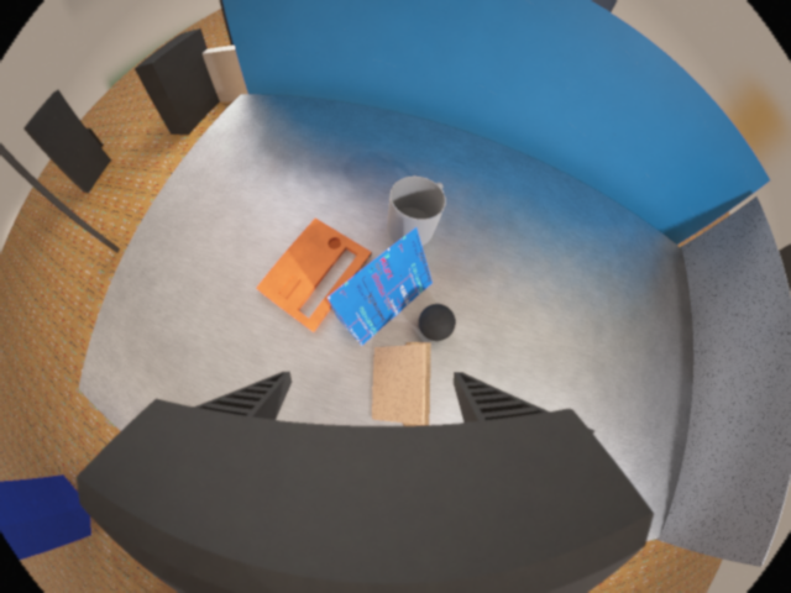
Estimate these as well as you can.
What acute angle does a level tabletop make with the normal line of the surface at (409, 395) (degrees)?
53

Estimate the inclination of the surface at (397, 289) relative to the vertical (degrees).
32

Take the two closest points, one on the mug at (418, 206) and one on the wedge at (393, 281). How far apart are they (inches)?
0.7

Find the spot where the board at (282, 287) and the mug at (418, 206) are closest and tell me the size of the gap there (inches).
1.9

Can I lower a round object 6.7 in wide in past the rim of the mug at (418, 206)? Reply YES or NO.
NO.

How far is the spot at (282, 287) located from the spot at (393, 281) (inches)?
7.1

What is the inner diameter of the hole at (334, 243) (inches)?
0.9

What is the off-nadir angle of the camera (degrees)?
19

